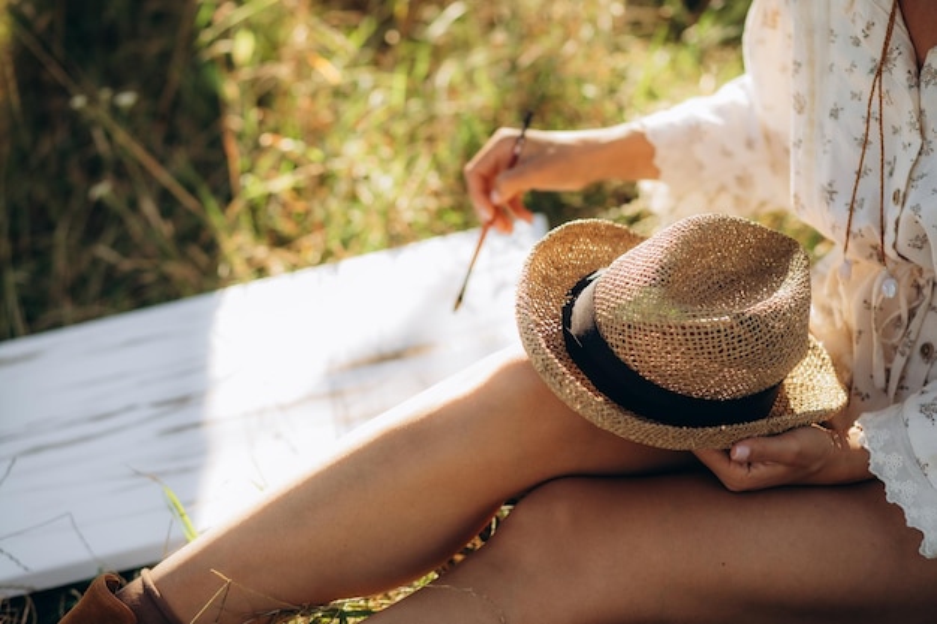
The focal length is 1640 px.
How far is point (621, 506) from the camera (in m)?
1.346
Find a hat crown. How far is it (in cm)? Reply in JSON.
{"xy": [708, 307], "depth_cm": 129.3}
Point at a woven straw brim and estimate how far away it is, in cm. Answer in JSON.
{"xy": [591, 404], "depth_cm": 127.7}
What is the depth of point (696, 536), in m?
1.314
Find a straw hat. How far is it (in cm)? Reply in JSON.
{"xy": [678, 331], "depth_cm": 126.4}
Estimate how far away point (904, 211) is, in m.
1.375
